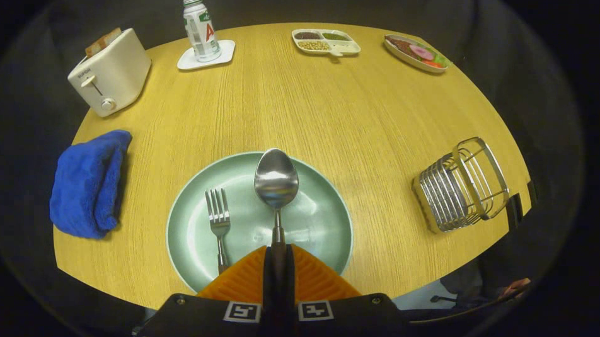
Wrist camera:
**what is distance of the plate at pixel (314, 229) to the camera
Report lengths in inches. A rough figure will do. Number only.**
8

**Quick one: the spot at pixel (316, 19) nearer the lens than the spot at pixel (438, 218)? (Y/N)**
N

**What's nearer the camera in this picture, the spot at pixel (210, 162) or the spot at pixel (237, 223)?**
spot at pixel (237, 223)

